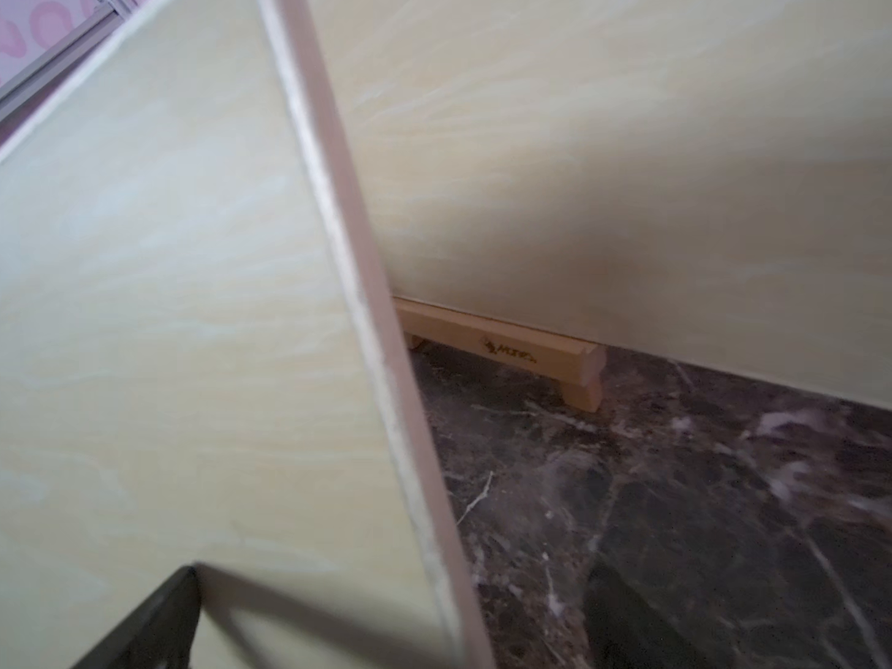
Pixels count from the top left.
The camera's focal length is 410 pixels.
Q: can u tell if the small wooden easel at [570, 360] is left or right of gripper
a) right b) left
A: a)
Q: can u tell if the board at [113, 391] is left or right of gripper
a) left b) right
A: a)
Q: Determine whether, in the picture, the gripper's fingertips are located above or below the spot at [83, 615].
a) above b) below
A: a)
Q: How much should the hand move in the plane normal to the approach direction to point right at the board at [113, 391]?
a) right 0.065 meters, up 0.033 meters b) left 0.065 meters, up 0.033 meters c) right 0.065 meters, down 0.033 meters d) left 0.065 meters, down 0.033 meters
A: b)
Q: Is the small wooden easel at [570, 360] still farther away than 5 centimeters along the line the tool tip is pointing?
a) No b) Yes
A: b)
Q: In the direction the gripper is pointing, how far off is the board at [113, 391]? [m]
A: 0.010 meters.
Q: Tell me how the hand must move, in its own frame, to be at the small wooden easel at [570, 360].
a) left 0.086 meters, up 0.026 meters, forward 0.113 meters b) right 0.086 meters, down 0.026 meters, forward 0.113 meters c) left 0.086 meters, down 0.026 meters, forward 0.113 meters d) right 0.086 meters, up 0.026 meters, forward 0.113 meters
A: b)
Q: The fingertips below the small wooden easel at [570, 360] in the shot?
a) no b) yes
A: b)
